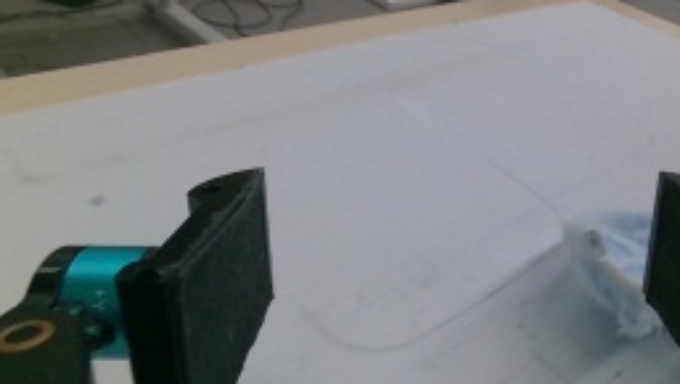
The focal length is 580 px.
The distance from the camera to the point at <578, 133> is 352 millimetres.
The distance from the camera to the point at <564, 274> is 251 millimetres.
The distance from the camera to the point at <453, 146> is 327 millimetres.
